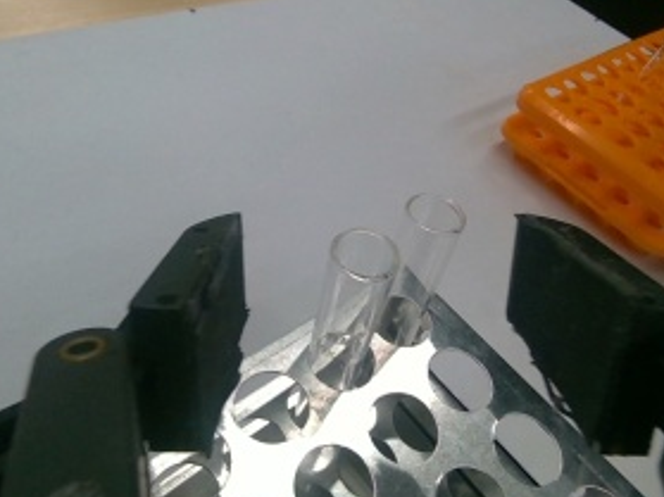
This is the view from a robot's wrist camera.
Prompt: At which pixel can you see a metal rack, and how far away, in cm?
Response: (465, 433), 13.3 centimetres

